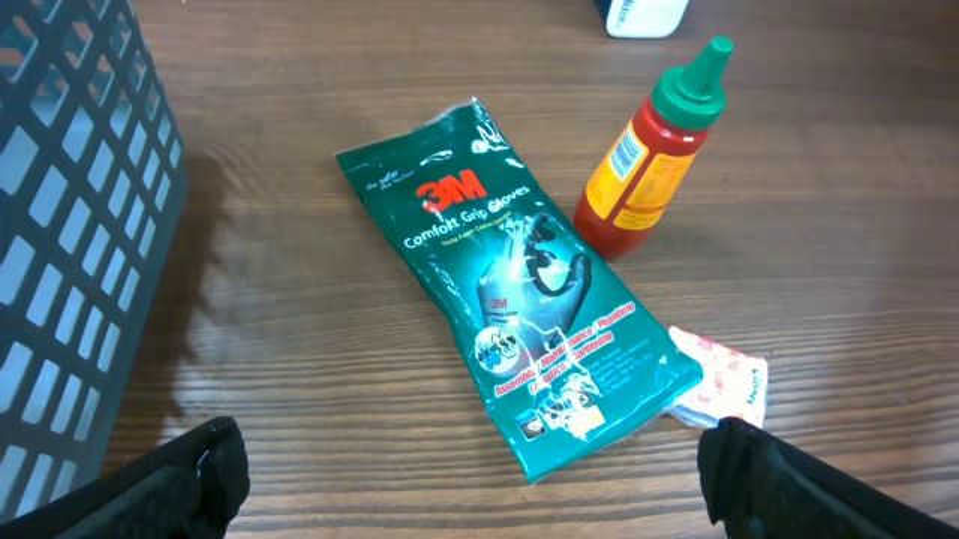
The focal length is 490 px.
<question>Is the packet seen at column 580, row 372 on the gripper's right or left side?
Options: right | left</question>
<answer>right</answer>
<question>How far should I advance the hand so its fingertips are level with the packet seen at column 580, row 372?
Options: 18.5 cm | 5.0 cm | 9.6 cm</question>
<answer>18.5 cm</answer>
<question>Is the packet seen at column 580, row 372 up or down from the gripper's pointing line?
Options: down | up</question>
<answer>down</answer>
